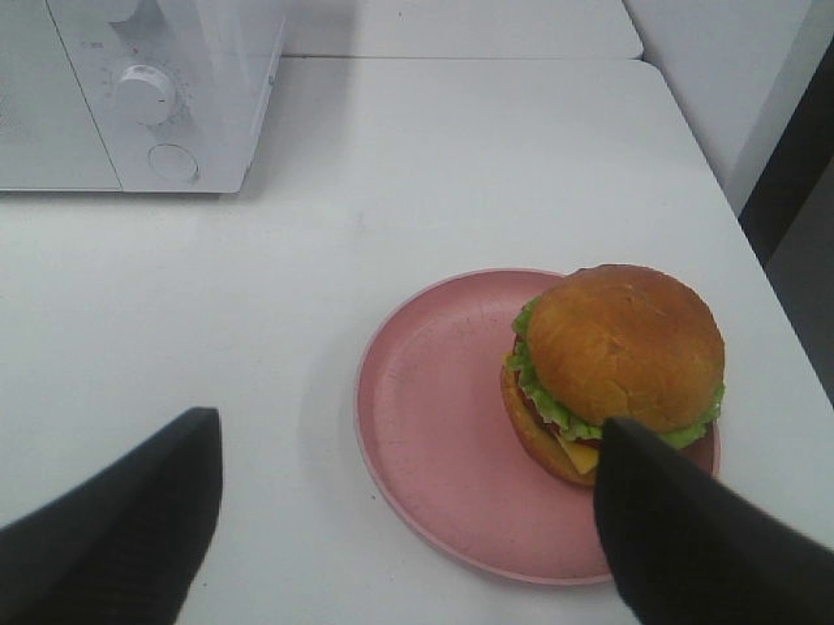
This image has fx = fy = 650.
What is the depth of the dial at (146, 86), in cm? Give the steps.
Actual size: about 3.8 cm
Edge pixels: (146, 65), (146, 124)
Size in pixels = 124 - 65 = 59 px
Distance = focal length * actual size / size in pixels = 650 * 3.8 / 59 = 41.9 cm
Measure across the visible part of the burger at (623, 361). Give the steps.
Actual size: about 12.2 cm
Edge pixels: (506, 409), (716, 324)
Size in pixels = sqrt((716 - 506)^2 + (409 - 324)^2) = 227 px
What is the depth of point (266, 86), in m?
0.593
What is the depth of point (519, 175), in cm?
55.7
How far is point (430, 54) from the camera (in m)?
0.693
